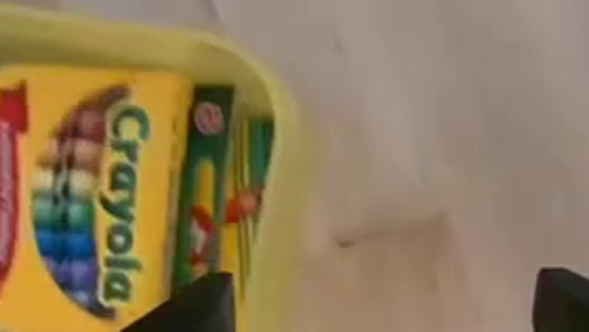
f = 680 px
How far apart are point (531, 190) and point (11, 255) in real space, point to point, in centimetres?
14.0 centimeters
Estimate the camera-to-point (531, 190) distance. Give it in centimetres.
18.7 centimeters
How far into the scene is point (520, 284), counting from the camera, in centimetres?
18.6 centimeters
